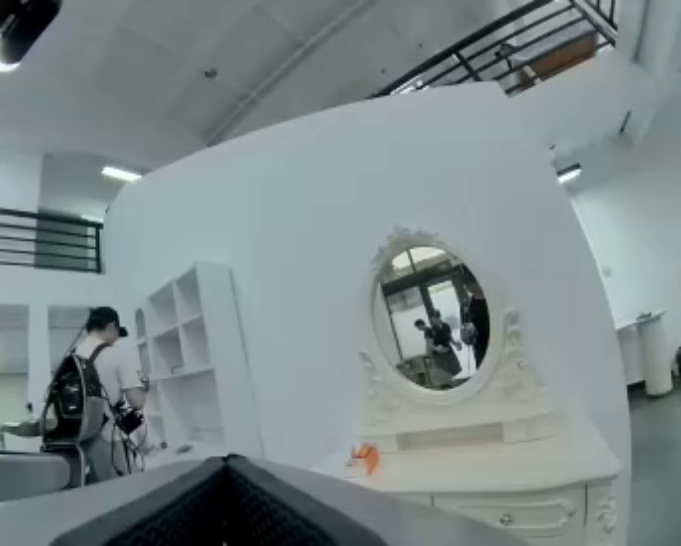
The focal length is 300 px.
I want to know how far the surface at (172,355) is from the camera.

Approximately 5.7 feet.

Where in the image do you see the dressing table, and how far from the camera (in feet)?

(476,475), 2.5 feet

